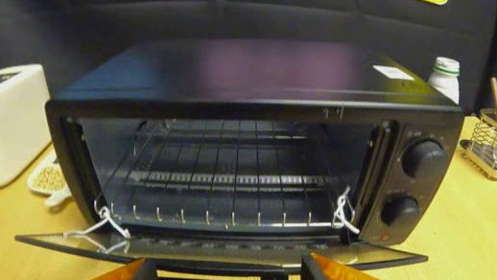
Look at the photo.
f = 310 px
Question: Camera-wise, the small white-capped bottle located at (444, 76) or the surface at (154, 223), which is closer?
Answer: The surface at (154, 223).

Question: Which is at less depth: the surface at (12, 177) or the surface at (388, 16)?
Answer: The surface at (12, 177).

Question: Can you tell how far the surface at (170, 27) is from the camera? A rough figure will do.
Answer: Roughly 61 cm.

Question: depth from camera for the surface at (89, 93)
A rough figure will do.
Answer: Roughly 20 cm.

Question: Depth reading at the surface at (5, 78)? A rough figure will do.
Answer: Roughly 42 cm.

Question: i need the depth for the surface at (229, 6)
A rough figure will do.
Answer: Roughly 61 cm.

